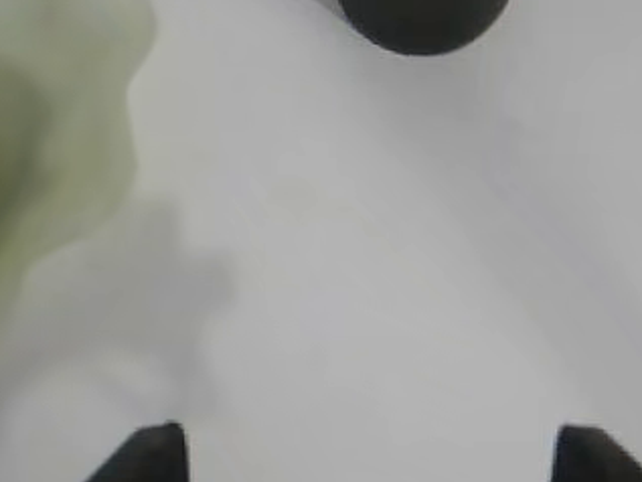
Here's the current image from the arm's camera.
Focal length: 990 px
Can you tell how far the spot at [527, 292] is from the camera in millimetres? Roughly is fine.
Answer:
403 mm
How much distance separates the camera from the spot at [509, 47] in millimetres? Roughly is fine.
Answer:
414 mm
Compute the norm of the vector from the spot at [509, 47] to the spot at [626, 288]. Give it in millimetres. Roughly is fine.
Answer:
110 mm
